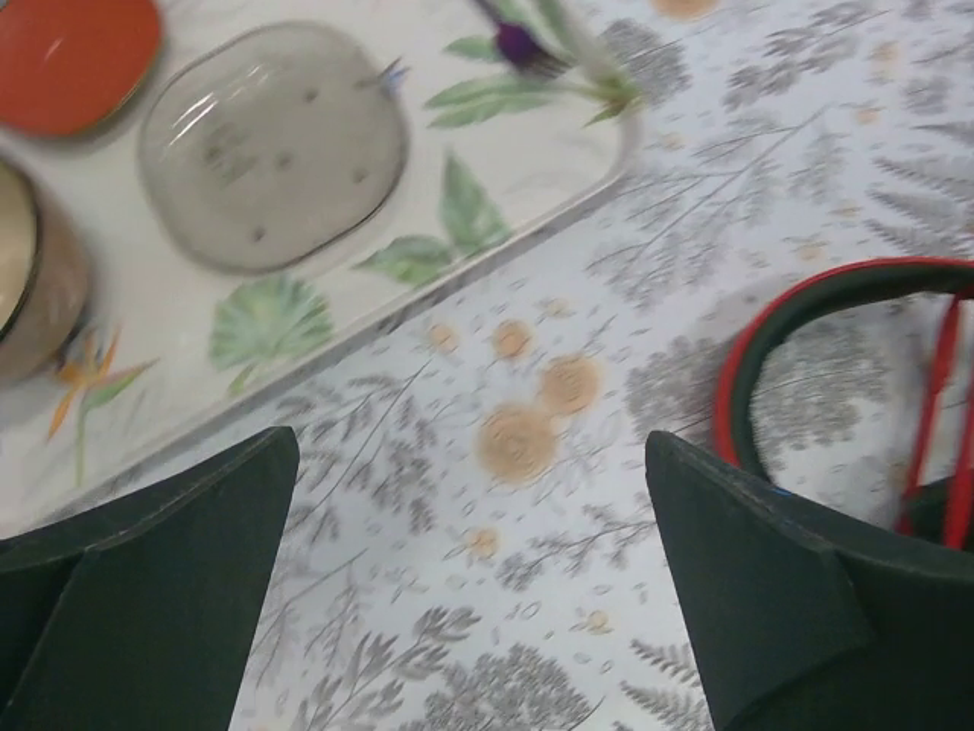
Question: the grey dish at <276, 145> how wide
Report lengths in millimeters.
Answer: That'd be about 150 mm.

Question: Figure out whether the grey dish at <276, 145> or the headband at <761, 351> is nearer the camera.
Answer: The headband sits closer.

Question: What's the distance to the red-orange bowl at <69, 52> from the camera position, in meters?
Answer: 0.358 m, roughly.

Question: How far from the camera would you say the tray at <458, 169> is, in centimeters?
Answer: The tray at <458, 169> sits about 33.4 cm away.

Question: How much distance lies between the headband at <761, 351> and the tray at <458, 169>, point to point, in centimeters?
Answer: Just about 18.5 cm.

